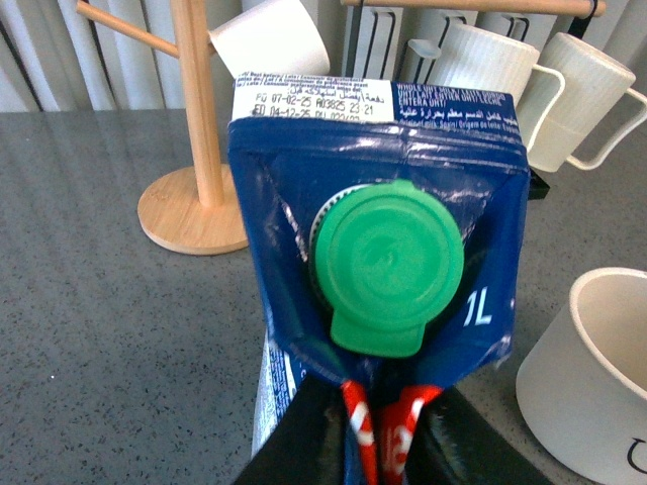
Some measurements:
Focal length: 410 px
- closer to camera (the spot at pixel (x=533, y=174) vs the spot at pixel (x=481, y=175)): The spot at pixel (x=481, y=175)
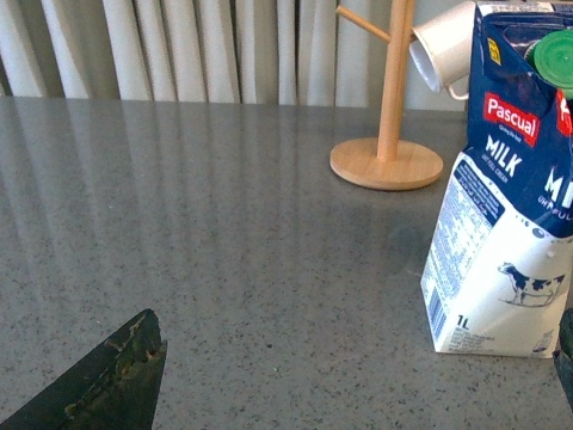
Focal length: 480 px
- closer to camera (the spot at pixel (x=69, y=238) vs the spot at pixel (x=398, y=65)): The spot at pixel (x=69, y=238)
